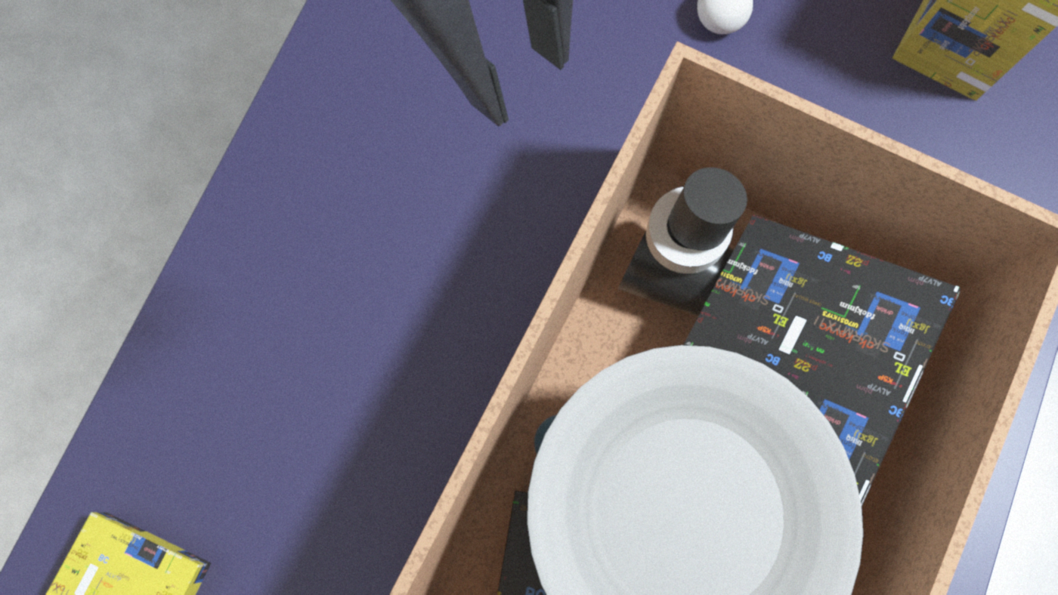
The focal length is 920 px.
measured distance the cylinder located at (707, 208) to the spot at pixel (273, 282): 332 mm
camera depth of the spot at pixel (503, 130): 727 mm
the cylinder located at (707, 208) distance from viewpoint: 569 mm
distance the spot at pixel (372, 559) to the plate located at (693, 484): 244 mm
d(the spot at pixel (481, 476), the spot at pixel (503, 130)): 276 mm
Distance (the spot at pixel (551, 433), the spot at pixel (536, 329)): 62 mm
